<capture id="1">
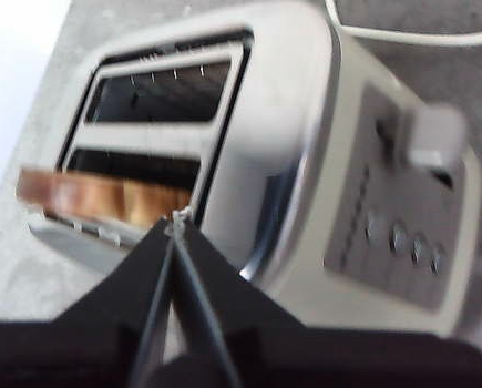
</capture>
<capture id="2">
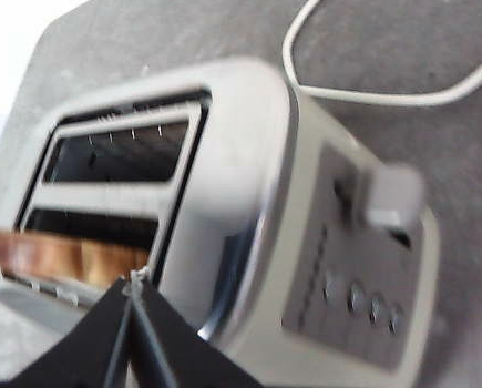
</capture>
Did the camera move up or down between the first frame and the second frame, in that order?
Up.

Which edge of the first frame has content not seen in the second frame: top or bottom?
Bottom.

